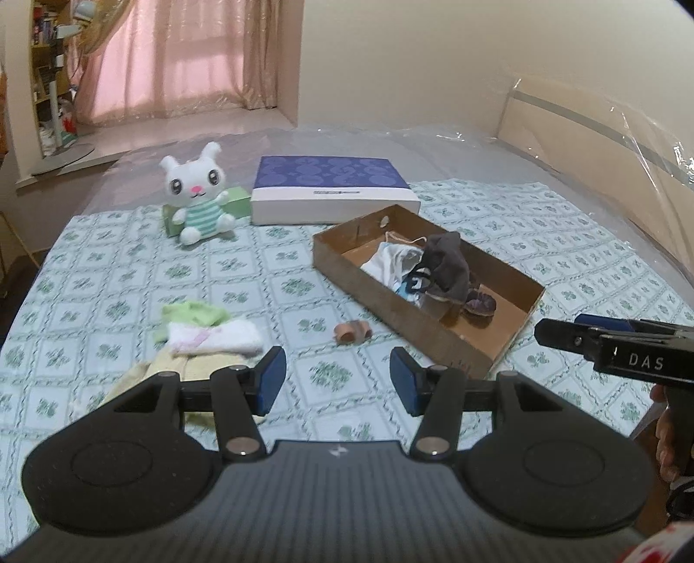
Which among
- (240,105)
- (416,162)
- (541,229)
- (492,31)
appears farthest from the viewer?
(240,105)

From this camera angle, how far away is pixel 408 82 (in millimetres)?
1361

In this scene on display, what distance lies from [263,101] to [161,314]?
181.0 centimetres

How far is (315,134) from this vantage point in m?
1.233

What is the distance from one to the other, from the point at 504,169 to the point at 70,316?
1.435m

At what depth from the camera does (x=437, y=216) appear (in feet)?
2.416

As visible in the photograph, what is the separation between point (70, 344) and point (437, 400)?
51.3 cm

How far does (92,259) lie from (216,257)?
277 millimetres

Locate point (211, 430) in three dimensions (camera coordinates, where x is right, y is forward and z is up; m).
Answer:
(-0.138, 0.304, -0.169)

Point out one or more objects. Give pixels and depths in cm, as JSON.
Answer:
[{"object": "grey cloth", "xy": [449, 264], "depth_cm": 44.4}, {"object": "open cardboard box", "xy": [456, 346], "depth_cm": 37.2}, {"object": "blue-and-white flat box", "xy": [331, 188], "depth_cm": 68.5}, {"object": "white plush bunny", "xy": [198, 195], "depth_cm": 54.9}, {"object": "green box", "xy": [236, 201], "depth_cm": 65.4}]

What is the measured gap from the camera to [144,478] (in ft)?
0.144

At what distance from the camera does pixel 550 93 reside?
1.275m

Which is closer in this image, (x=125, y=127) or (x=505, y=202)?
(x=505, y=202)

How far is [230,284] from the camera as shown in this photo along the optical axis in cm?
50.6

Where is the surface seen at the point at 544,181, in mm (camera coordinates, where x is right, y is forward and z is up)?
(880, 1140, 400)

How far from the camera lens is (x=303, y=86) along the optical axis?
1250 mm

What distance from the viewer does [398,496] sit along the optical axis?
0.152ft

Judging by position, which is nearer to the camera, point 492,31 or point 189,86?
point 492,31
